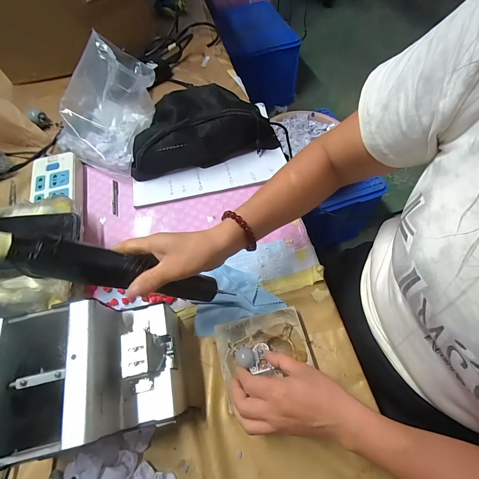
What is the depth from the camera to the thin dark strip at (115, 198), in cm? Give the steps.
Edge pixels: (115, 181), (115, 215)
Physical size across the view ≈ 6.4 cm
Size in pixels = 215 - 181 = 34 px
Focal length ≈ 280 px
Depth = focal length · physical size / size in pixels = 280 · 6.4 / 34 = 52.7 cm
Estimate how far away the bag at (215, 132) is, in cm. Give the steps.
Edge pixels: (131, 167), (273, 128)
Physical size across the view ≈ 27.7 cm
Size in pixels = √((273 - 131)² + (167 - 128)²) = 147 px
Depth = focal length · physical size / size in pixels = 280 · 27.7 / 147 = 52.8 cm
